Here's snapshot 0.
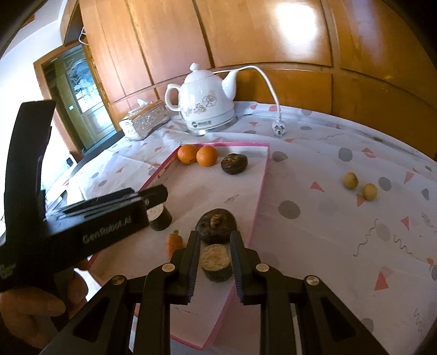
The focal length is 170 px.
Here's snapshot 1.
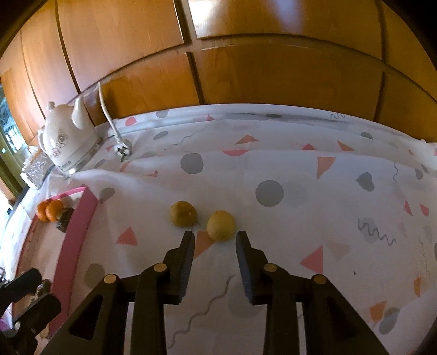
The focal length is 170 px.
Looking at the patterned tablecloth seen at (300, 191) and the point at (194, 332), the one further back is the patterned tablecloth seen at (300, 191).
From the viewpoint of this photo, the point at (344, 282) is 0.098 m away.
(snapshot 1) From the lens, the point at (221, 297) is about 0.115 m away.
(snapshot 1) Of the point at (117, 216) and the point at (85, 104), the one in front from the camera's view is the point at (117, 216).
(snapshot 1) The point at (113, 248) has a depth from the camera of 0.153 m.
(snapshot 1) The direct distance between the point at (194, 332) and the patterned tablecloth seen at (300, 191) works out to 0.170 m.
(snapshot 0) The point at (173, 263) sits 0.085 m from the camera.
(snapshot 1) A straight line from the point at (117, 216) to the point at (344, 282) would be 0.251 m long.
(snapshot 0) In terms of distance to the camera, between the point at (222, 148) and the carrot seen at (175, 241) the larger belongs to the point at (222, 148).
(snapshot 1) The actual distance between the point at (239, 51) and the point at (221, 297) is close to 0.344 m.
